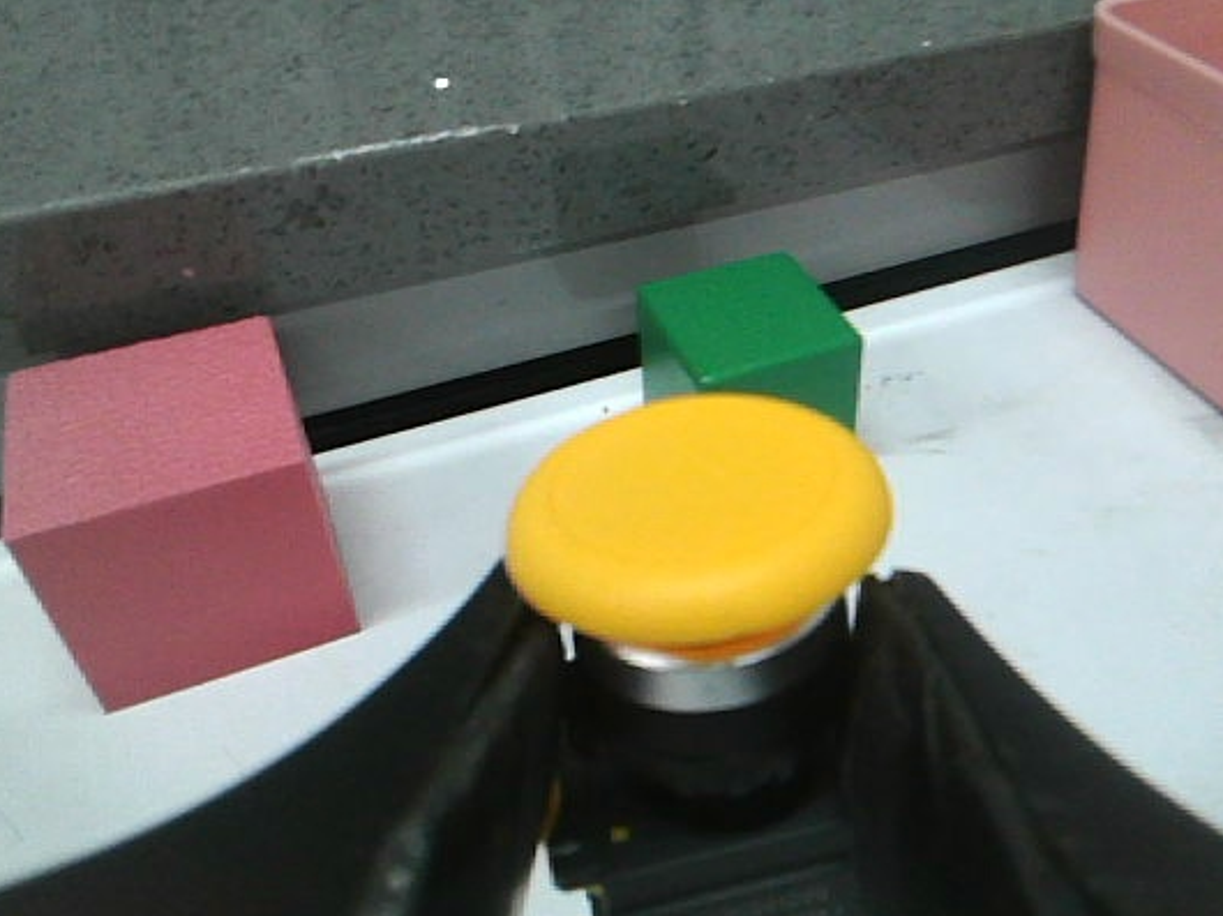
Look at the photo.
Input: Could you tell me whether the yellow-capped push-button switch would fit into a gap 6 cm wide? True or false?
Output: True
